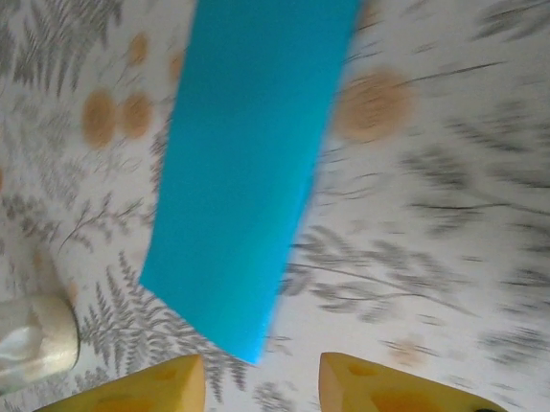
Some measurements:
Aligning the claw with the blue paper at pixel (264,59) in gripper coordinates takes 0.3 cm right and 7.0 cm up.
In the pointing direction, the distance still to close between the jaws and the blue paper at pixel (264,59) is 12.2 cm.
